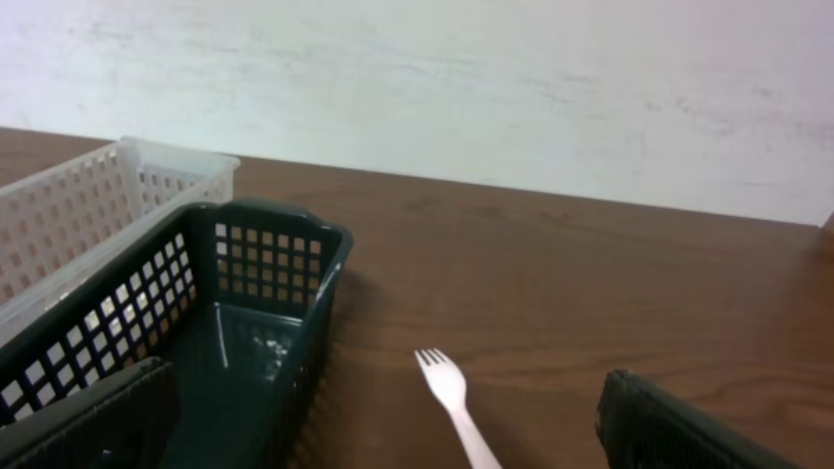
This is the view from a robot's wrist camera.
**Question:** Can you tell me the distance from the gripper's fingers to the fork at (x=446, y=382)?
1: 0.225 meters 2: 0.117 meters
**Answer:** 1

**Question:** how much left or right till im lined up with the white basket at (x=35, y=234)
1: right 0.267 meters 2: left 0.267 meters
**Answer:** 2

**Question:** Depth estimate for the white basket at (x=35, y=234), please.
1: 0.081 meters 2: 0.339 meters 3: 0.131 meters 4: 0.210 meters
**Answer:** 2

